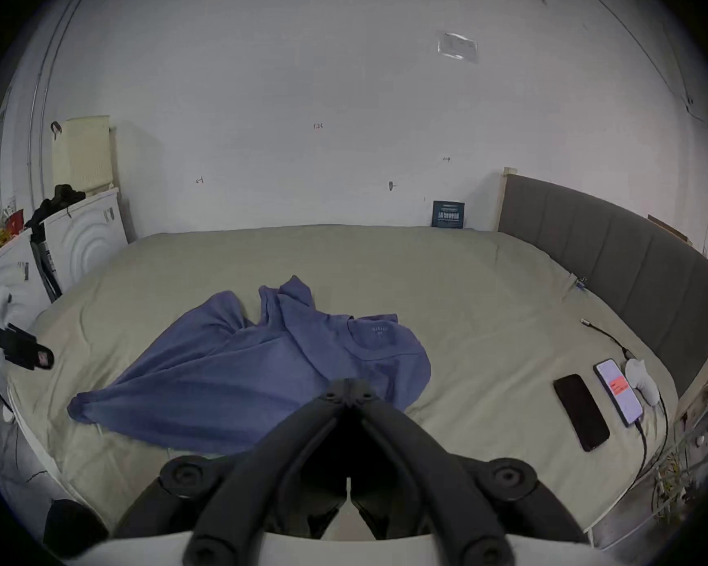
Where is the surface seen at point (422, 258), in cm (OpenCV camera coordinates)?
(21.4, -7.5, 70.1)

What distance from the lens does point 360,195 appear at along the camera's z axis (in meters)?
1.052

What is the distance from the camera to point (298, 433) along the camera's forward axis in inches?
2.58

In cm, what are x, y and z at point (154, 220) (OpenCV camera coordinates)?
(-122.1, -37.7, 104.2)

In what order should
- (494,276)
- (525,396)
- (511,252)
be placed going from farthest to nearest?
(511,252), (494,276), (525,396)

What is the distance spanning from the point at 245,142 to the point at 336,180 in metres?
0.484

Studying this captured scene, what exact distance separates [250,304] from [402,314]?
32.6 centimetres

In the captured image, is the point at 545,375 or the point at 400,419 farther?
the point at 545,375

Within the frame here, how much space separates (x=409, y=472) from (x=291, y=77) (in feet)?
4.075

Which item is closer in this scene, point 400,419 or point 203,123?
point 400,419

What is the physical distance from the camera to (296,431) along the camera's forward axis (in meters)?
0.066

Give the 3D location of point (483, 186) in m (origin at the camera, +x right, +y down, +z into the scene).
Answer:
(0.674, -0.498, 1.019)

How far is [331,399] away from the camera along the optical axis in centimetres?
8.9

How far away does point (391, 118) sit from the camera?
2.865 feet

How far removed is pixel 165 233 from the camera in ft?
3.431

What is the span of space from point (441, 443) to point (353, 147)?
108.4 centimetres

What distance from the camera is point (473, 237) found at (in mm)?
913

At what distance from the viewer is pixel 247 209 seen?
3.466 ft

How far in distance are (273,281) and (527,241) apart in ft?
3.227

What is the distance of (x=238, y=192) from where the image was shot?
1.012m

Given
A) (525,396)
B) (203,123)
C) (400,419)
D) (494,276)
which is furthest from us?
(203,123)

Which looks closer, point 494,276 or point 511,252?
point 494,276

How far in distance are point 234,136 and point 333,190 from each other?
0.566 metres
